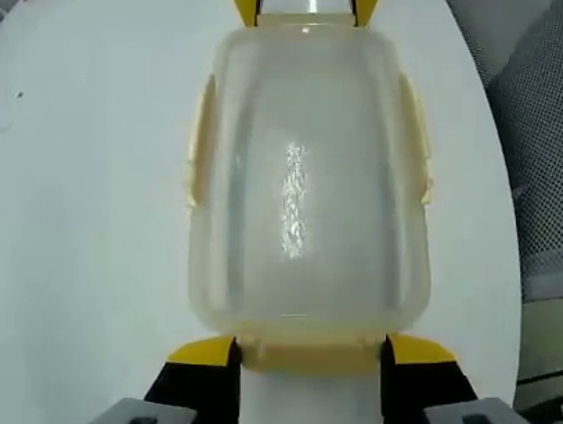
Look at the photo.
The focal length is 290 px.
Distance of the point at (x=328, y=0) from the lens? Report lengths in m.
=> 0.25
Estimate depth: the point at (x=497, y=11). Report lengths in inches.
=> 8
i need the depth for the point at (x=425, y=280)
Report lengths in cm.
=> 17
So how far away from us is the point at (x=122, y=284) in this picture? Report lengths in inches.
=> 8
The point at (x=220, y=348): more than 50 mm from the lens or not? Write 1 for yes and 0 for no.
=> 1
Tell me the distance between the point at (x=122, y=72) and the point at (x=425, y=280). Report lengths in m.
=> 0.34
